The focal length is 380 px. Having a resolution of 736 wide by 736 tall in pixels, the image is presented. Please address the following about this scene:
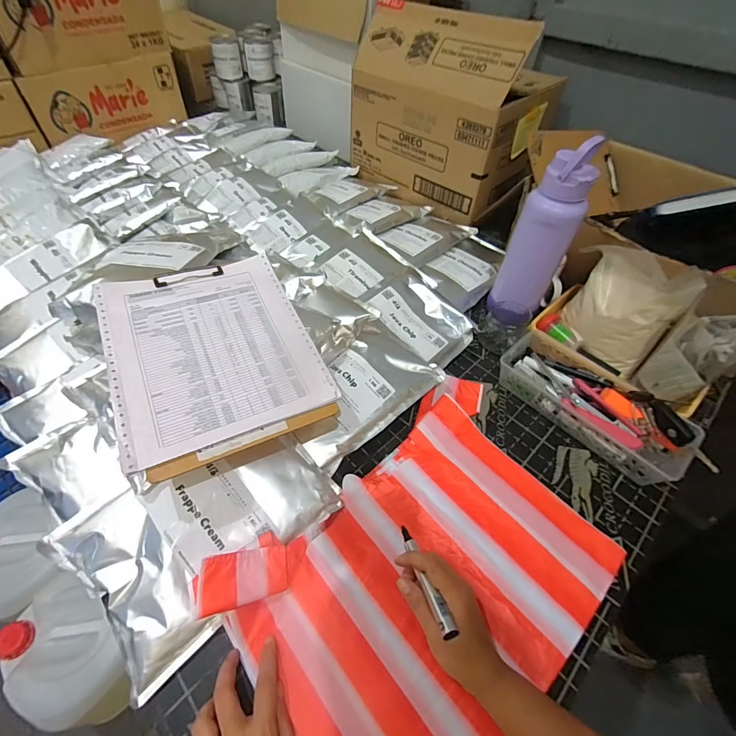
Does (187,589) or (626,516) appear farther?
(626,516)

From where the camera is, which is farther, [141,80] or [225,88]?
[225,88]

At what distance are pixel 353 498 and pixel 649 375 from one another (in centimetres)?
51.7

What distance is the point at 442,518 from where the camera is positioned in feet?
1.681

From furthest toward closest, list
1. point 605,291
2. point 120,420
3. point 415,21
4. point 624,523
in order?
point 415,21
point 605,291
point 624,523
point 120,420

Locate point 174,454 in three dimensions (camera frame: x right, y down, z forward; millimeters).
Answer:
(-205, 91, 389)

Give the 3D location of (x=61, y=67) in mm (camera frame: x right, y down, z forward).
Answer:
(-901, -882, 1021)

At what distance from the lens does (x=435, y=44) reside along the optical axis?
2.764 ft

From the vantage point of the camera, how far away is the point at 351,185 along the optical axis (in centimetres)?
102.7

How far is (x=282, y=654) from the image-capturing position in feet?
1.367

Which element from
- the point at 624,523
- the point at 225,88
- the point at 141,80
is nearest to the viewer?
the point at 624,523

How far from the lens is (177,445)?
394mm

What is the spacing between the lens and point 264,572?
1.430 ft

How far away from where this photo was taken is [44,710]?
828 millimetres

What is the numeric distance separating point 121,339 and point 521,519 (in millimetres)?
572

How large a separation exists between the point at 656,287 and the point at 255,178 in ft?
2.950

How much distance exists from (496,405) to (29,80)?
1.514m

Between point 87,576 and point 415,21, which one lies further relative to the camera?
point 415,21

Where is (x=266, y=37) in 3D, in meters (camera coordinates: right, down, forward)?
(-0.416, -1.342, 1.445)

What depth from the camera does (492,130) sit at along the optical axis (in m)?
0.806

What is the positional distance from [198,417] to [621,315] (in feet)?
2.157

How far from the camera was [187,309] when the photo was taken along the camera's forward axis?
1.665 feet

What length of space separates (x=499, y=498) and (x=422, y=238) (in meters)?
0.592
